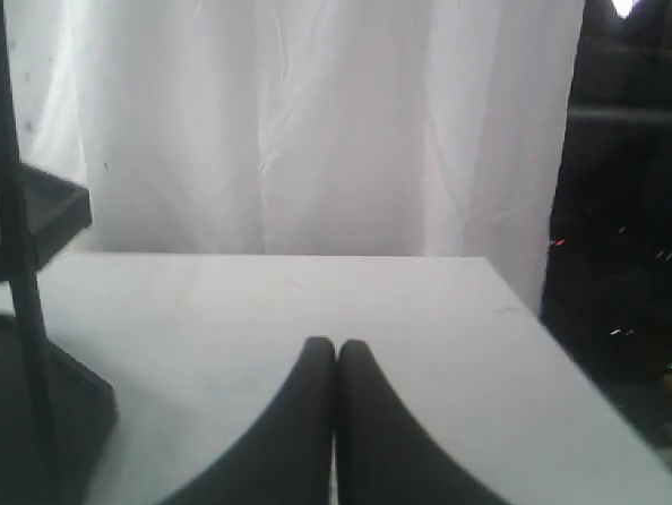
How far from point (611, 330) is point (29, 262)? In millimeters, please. 1578 millimeters.
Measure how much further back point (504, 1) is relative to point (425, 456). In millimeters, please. 608 millimeters.
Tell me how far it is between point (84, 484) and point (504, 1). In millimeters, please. 669 millimeters.
